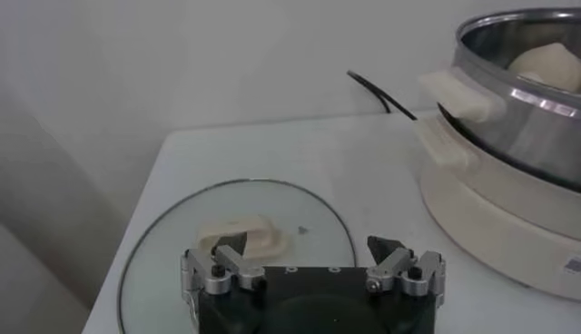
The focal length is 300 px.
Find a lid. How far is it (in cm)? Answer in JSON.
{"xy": [152, 308], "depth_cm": 32.5}
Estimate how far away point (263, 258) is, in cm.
34.8
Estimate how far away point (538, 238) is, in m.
0.289
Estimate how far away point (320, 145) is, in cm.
54.3
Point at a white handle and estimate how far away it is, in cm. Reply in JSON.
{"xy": [468, 101], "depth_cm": 26.7}
